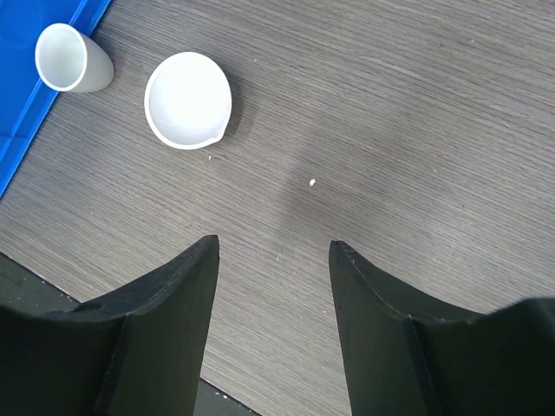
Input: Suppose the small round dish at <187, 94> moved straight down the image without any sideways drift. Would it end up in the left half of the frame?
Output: yes
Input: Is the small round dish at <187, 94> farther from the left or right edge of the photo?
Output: right
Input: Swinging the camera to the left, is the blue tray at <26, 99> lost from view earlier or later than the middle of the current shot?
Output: later
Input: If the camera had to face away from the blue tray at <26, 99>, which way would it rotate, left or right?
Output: right
